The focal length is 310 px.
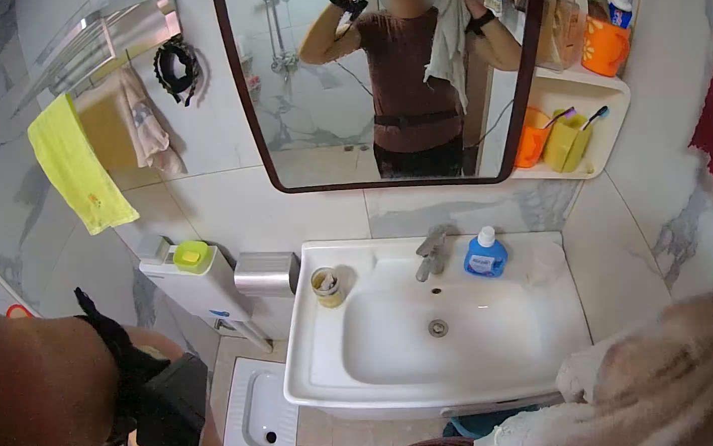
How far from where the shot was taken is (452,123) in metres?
0.928

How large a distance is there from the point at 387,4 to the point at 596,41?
2.294 feet

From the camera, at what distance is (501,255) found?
0.760 meters

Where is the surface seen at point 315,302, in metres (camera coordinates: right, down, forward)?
(-0.118, 0.218, 0.840)

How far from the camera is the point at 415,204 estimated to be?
785mm

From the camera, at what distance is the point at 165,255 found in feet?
3.043

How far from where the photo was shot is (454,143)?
1.012m

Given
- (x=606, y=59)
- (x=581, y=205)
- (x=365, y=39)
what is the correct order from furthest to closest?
(x=365, y=39), (x=581, y=205), (x=606, y=59)

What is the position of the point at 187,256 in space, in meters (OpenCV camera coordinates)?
(-0.551, 0.100, 0.889)

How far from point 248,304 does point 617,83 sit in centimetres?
131.0

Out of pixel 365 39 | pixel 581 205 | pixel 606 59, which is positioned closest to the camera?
pixel 606 59

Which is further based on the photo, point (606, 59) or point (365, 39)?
point (365, 39)

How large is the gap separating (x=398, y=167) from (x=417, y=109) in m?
0.268

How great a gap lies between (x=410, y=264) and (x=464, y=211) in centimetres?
22.0

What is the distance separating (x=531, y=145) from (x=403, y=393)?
0.644 m

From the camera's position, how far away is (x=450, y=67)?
78.5cm

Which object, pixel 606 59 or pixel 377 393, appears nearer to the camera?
pixel 606 59

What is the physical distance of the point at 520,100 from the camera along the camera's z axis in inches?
16.73

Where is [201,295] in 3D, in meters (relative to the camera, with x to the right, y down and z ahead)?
(-0.583, 0.256, 1.027)

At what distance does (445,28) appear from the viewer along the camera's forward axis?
2.257 ft

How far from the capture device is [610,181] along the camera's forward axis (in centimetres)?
52.0

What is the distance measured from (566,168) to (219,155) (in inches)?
31.80
